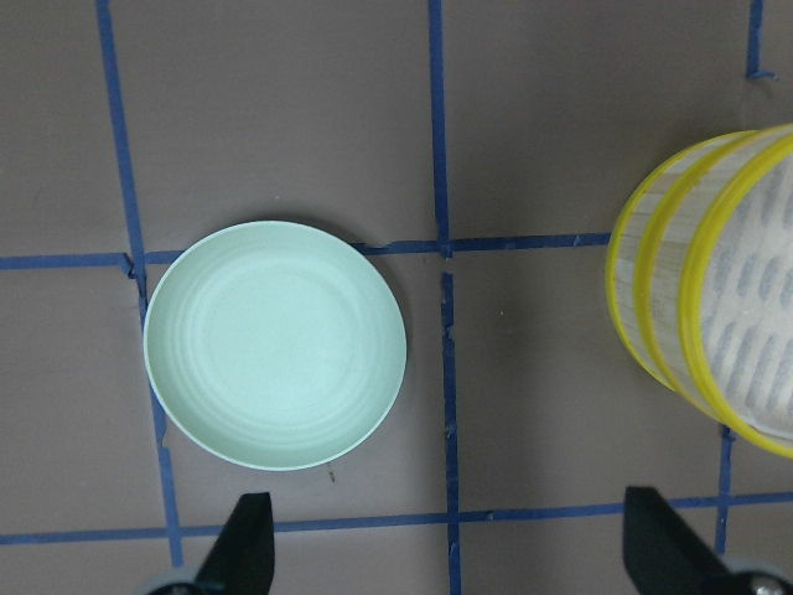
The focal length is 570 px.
(1) Distance the end effector must still advance to come level with the plate located at (x=276, y=346) (centimeters)? A rough figure will do. Digits only.
Solution: 30
(2) Relative to my gripper, is the plate located at (x=276, y=346) on the left or the right?
Solution: left
